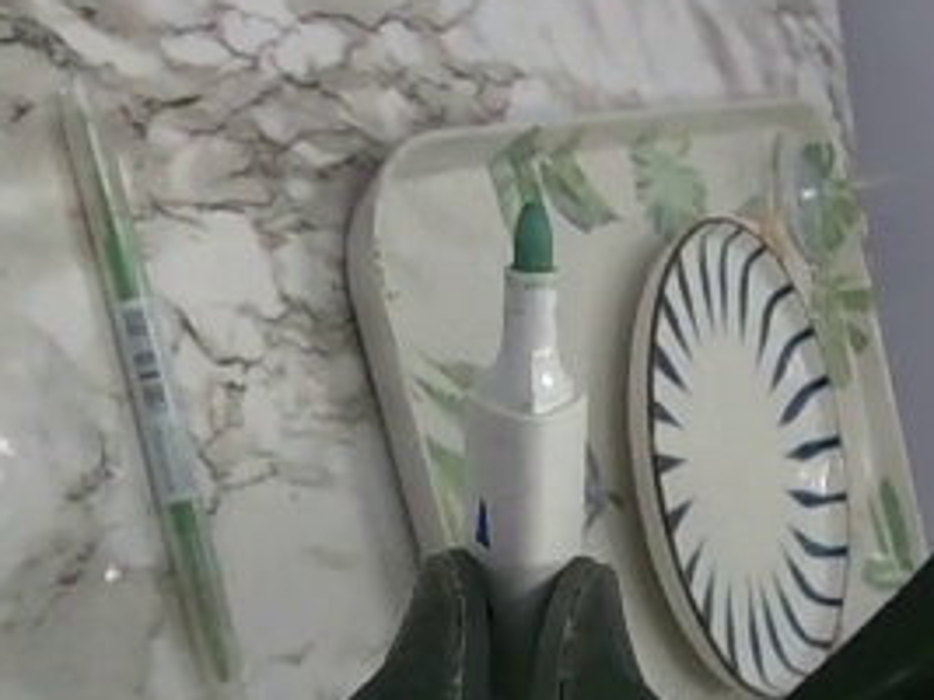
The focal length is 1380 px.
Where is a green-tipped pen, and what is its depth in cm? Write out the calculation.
Pixel: (166, 439)
Edges: (80, 97), (225, 689)
Span in the image = √((225 − 80)² + (689 − 97)²) = 609 px
Actual span ≈ 14.5 cm
Depth = focal length × actual span ÷ span in the image = 1380 × 14.5 ÷ 609 = 32.9 cm
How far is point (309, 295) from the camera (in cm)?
38.3
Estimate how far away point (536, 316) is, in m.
0.137
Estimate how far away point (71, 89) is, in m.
0.319
